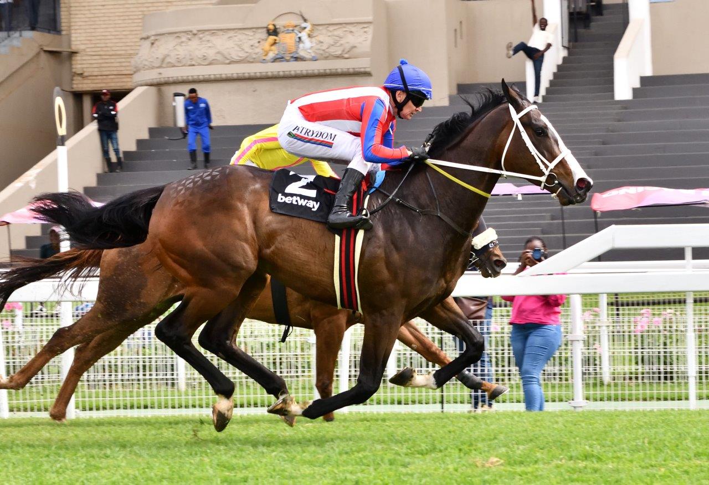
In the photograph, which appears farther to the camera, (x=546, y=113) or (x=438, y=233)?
(x=546, y=113)

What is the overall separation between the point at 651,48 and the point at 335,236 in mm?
28734

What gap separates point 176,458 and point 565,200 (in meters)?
2.58

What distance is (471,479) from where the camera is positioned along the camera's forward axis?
916cm

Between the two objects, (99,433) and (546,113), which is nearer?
(99,433)

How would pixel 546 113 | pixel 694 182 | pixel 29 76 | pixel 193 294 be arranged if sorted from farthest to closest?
1. pixel 29 76
2. pixel 546 113
3. pixel 694 182
4. pixel 193 294

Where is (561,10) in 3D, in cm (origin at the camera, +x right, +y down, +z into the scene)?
(366, -411, 3741)

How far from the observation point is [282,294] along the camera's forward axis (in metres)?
13.9

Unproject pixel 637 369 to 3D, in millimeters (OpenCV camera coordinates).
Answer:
(1945, 873, 14531)

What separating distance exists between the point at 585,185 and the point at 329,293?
4.98ft

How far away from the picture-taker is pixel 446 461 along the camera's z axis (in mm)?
9883

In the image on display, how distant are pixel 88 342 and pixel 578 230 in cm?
1582

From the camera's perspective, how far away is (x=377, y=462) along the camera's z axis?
992 centimetres

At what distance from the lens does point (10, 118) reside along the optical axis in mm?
41187

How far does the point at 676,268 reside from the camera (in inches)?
722

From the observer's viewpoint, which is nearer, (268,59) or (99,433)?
(99,433)

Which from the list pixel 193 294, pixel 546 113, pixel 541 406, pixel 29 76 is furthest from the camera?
pixel 29 76

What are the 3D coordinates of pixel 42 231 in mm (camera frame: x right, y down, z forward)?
(-4806, -175, 32656)

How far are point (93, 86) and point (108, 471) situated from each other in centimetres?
3403

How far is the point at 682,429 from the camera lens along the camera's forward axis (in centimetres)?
1110

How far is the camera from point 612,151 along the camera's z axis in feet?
102

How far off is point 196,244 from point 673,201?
14.1m

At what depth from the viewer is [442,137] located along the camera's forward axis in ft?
39.5
